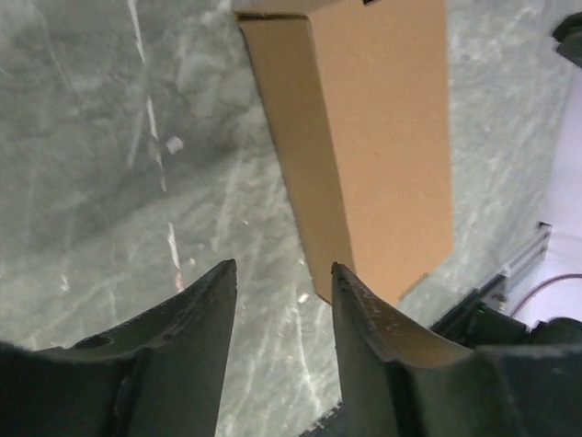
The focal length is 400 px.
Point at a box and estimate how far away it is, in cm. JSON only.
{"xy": [348, 55], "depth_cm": 16.5}
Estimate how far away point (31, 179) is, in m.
0.14
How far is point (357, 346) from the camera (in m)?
0.08
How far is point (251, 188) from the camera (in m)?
0.22
